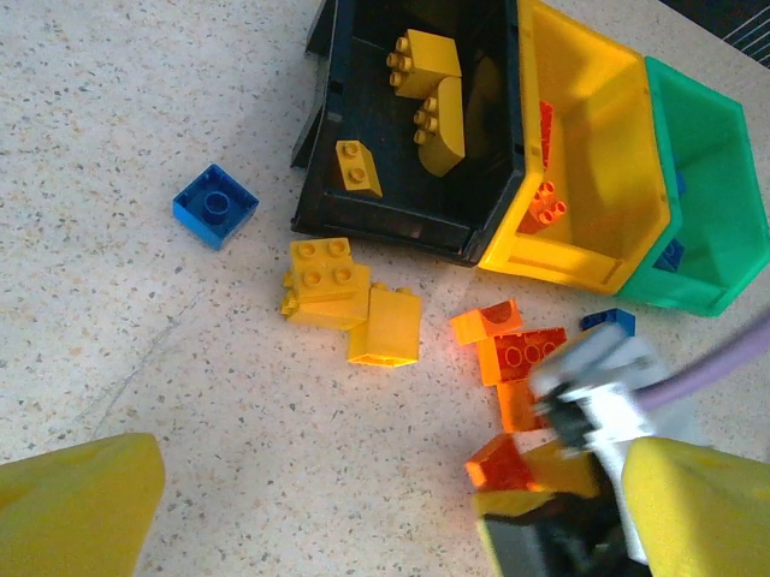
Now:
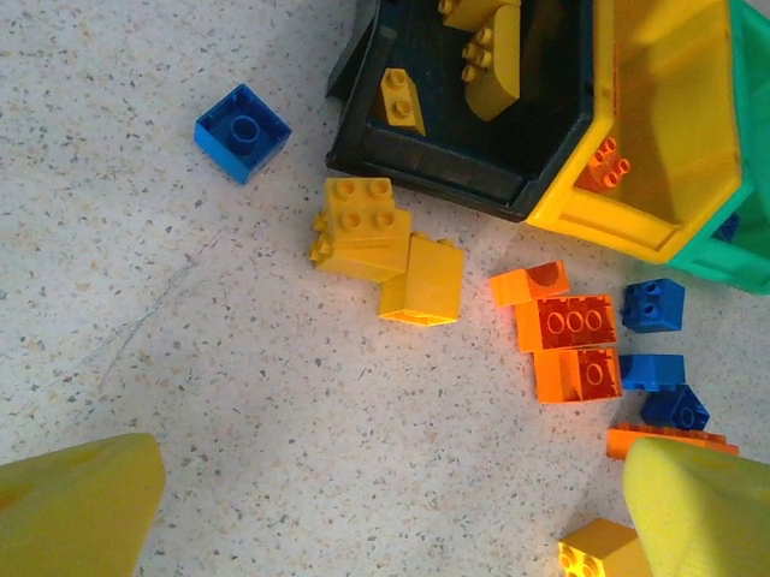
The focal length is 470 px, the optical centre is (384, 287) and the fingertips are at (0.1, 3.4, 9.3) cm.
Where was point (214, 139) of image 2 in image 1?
[189, 214]
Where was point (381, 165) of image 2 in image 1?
[340, 226]
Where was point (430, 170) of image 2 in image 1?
[385, 227]
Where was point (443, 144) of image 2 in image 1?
[395, 204]
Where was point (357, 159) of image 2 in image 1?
[318, 222]
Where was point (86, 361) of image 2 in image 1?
[78, 418]
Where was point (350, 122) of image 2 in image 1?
[308, 192]
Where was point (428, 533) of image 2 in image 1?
[405, 564]
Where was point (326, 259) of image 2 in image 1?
[294, 312]
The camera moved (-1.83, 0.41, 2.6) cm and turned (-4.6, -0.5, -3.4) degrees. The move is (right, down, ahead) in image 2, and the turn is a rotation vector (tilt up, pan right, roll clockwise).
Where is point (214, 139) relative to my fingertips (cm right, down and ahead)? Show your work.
In image 1: (189, 214)
Lens distortion: small
With the camera's turn undone = (189, 214) rotated by (4.6, 0.5, 3.4) degrees = (196, 164)
Shift in y = 164 - 139 = 25 px
Pixels from centre = 164 - 287 = -123 px
Depth = (focal length * move down - pixels from centre * move ahead) / shift = (470 * 0.41 - (-123) * 2.6) / 25 = (192.7 - (-319.8)) / 25 = 512.5 / 25 = 20.5 cm
Right of the camera = (x - centre x) * depth / focal length = (214 - 384) * 20.5 / 470 = -7.4 cm
Down from the camera = (y - centre y) * depth / focal length = (139 - 287) * 20.5 / 470 = -6.5 cm
Offset = (right, down, depth) - fingertips = (-7.4, -6.5, 20.5) - (0.1, 3.4, 9.3) = (-7.5, -9.9, 11.2) cm
Would the fingertips close on that exact spot? no
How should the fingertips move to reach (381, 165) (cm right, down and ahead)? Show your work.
In image 1: (340, 226)
Lens distortion: small
With the camera's turn undone = (340, 226) rotated by (4.6, 0.5, 3.4) degrees = (348, 185)
Shift in x = 348 - 381 = -33 px
Pixels from centre = 348 - 384 = -36 px
Depth = (focal length * move right - pixels from centre * move ahead) / shift = (470 * (-1.83) - (-36) * 2.6) / (-33) = (-860.1 - (-93.6)) / (-33) = -766.5 / (-33) = 23.2 cm
Right of the camera = (x - centre x) * depth / focal length = (381 - 384) * 23.2 / 470 = -0.1 cm
Down from the camera = (y - centre y) * depth / focal length = (165 - 287) * 23.2 / 470 = -6.0 cm
Offset = (right, down, depth) - fingertips = (-0.1, -6.0, 23.2) - (0.1, 3.4, 9.3) = (-0.2, -9.4, 13.9) cm
Would the fingertips close on that exact spot? no
